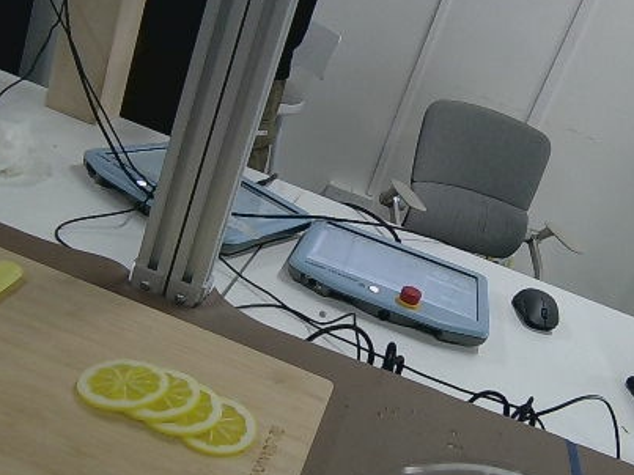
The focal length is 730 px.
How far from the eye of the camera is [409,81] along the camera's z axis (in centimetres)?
245.1

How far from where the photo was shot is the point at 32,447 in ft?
1.466

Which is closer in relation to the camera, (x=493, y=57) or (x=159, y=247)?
(x=159, y=247)

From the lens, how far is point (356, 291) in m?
0.985

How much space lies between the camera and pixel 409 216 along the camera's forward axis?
2062 millimetres

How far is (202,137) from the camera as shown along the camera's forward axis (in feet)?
1.990

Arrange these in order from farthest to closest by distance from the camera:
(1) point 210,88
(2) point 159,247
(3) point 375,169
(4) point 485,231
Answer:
(3) point 375,169 → (4) point 485,231 → (2) point 159,247 → (1) point 210,88

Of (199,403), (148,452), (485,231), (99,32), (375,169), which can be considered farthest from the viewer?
(375,169)

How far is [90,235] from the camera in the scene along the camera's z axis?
949 millimetres

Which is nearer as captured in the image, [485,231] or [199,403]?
[199,403]

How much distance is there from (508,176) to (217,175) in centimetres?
168.9

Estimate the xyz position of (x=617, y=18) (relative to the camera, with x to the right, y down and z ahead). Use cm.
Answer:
(96.2, -70.6, 226.8)

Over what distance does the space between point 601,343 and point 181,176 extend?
32.61 inches

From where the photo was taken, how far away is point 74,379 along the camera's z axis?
513 mm

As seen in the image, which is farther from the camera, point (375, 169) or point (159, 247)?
point (375, 169)

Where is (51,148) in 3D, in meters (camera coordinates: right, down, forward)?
(-0.403, -0.135, 1.161)

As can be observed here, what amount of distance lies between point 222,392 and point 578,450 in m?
0.343

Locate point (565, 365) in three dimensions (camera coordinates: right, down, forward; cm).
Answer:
(36.9, 19.1, 104.8)

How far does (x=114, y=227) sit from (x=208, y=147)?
16.56 inches

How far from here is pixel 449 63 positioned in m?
2.416

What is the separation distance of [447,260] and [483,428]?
628 mm

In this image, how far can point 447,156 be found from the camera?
6.942ft

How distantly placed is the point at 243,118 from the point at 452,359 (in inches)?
19.74
